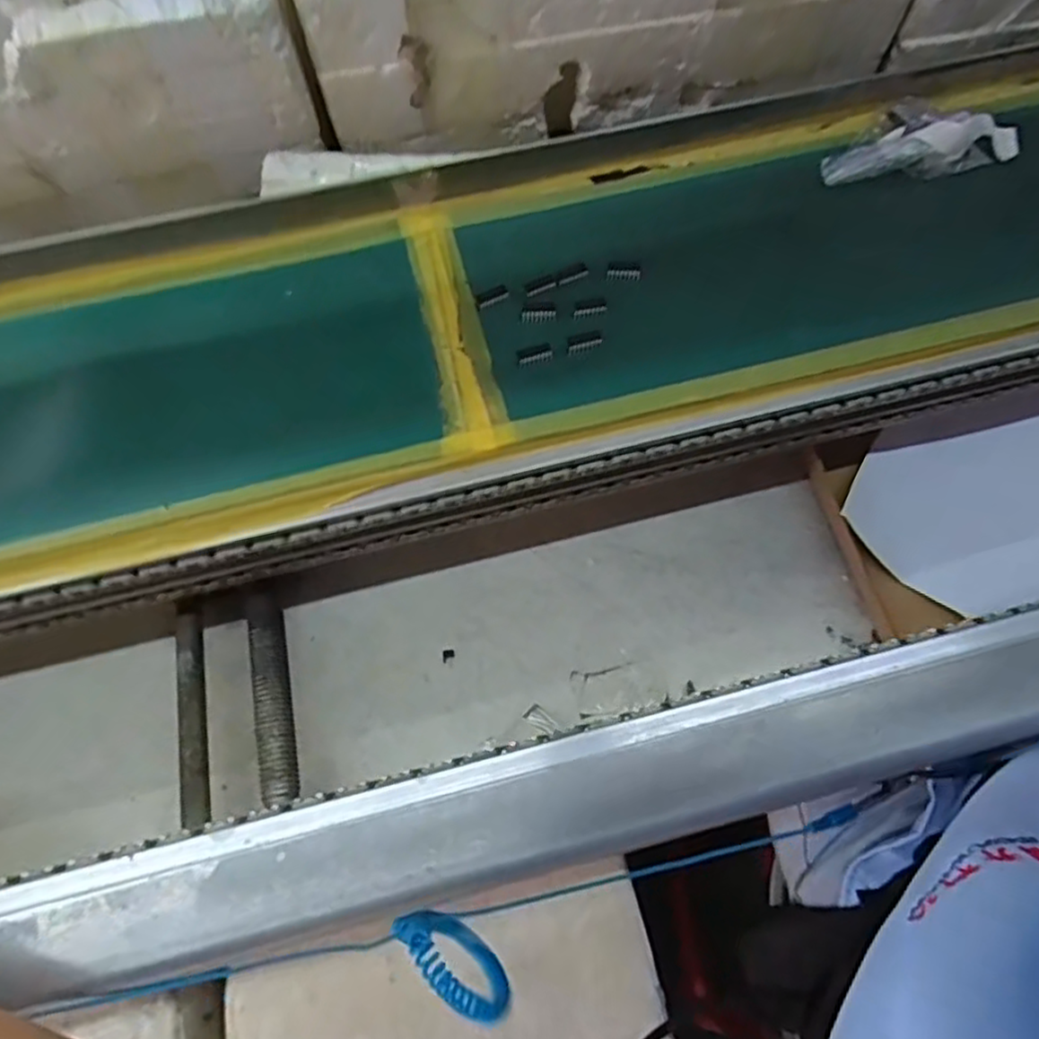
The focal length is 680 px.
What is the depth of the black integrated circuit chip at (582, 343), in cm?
37.4
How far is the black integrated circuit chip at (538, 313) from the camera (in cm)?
38.3
